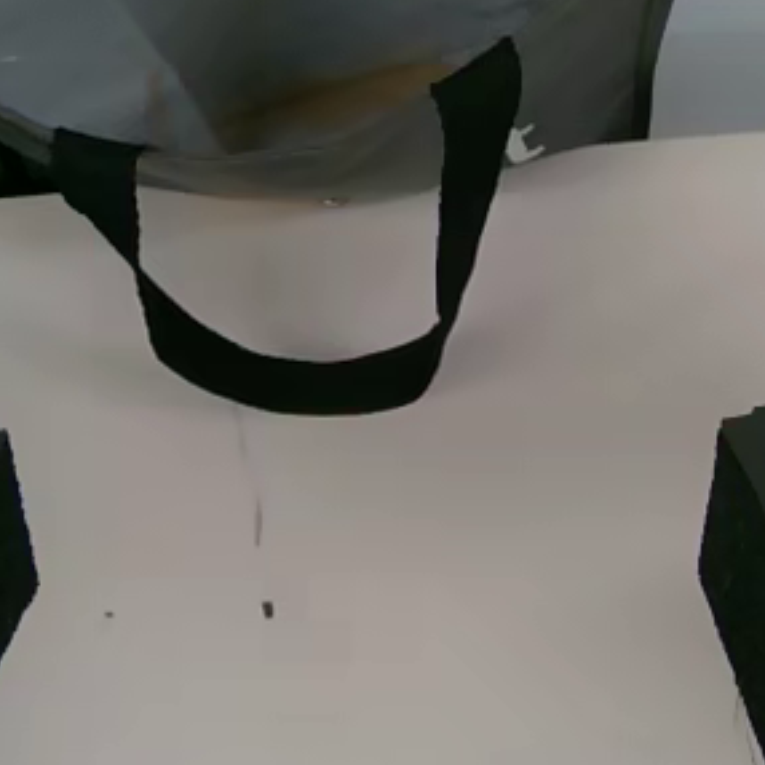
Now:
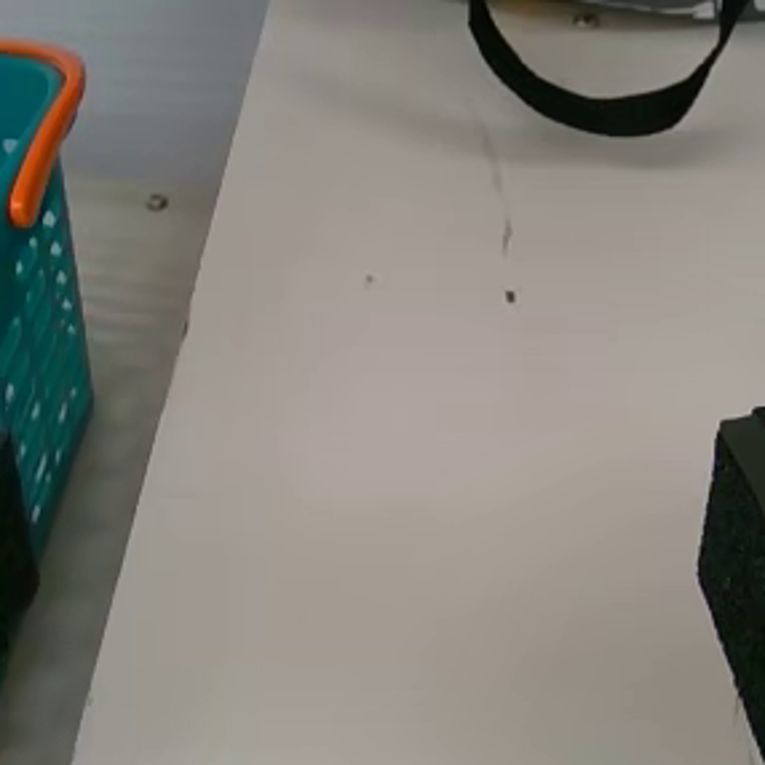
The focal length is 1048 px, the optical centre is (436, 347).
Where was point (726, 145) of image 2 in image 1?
[495, 347]
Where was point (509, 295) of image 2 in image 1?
[267, 608]
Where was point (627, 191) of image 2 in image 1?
[390, 433]
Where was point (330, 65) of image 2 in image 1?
[47, 310]
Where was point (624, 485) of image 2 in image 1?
out of view
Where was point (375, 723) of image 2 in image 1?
out of view
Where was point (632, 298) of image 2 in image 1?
[404, 586]
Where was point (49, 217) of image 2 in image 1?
out of view
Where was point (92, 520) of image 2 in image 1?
out of view
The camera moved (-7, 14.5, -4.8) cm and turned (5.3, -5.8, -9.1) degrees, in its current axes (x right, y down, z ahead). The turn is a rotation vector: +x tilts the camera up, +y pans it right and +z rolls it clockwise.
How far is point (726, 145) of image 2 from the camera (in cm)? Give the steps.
Match in image 1: (495, 347)
Lens distortion: small
Without the rotation = (495, 347) rotated by (-5.3, 5.8, 9.1) degrees = (594, 462)
Shift in y = 462 - 145 = 317 px
Pixels from centre = 462 - 347 = 115 px
Depth = (focal length * move down - pixels from centre * move ahead) / shift = (1048 * 14.5 - 115 * (-4.8)) / 317 = (15196 - (-552)) / 317 = 15748 / 317 = 49.7 cm
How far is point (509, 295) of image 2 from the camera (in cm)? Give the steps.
Match in image 1: (267, 608)
Lens distortion: small
Without the rotation = (267, 608) rotated by (-5.3, 5.8, 9.1) degrees = (324, 687)
Shift in y = 687 - 295 = 392 px
Pixels from centre = 687 - 347 = 340 px
Depth = (focal length * move down - pixels from centre * move ahead) / shift = (1048 * 14.5 - 340 * (-4.8)) / 392 = (15196 - (-1632)) / 392 = 16828 / 392 = 42.9 cm
